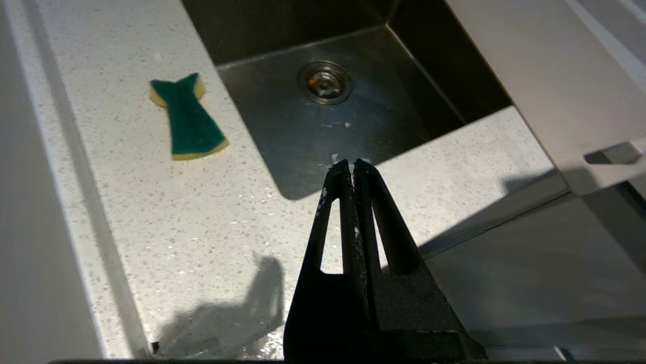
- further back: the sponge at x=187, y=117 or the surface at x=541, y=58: The surface at x=541, y=58.
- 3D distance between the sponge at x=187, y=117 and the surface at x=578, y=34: 28.2 inches.
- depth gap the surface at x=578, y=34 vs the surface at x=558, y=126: 5.6 inches.
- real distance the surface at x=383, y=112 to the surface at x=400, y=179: 13.5 inches.
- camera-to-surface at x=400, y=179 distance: 14.5 inches.
